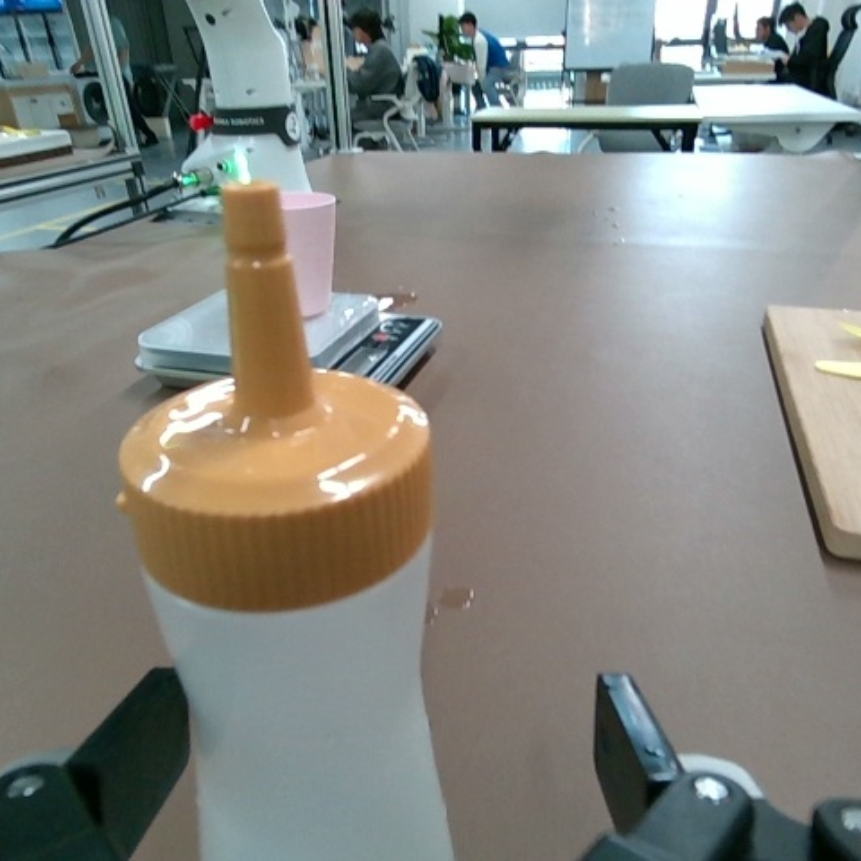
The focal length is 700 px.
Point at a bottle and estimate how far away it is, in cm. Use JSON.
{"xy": [273, 501], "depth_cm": 9.5}
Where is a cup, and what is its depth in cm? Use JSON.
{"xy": [309, 210], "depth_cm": 48.5}
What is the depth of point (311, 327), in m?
0.515
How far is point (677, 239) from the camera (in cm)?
87.3
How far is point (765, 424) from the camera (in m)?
0.448
